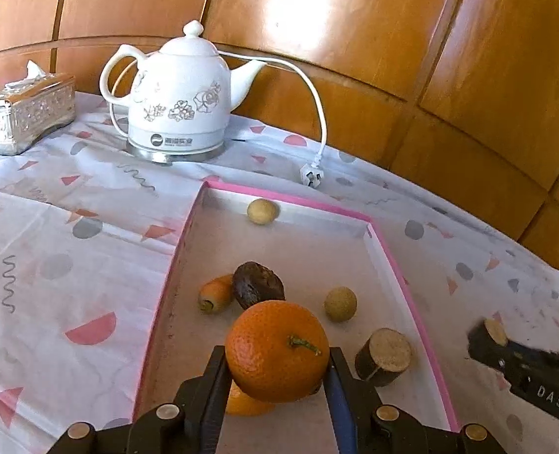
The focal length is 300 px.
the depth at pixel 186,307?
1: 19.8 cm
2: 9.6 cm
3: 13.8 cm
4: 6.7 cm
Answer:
1: 19.8 cm
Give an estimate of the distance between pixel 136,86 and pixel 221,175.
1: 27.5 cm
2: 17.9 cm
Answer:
2: 17.9 cm
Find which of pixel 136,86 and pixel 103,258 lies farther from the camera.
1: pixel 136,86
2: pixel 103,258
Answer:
1: pixel 136,86
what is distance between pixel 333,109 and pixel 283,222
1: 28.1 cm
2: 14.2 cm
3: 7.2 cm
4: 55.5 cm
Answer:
1: 28.1 cm
